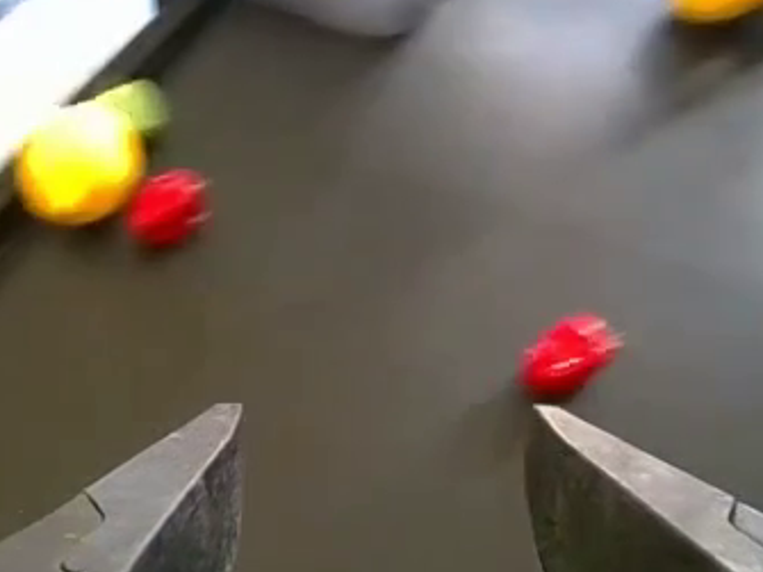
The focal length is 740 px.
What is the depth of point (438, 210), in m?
0.398
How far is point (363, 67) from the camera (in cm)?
46.9
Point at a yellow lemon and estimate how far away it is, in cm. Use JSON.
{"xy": [83, 158], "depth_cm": 36.5}
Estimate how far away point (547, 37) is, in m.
0.486
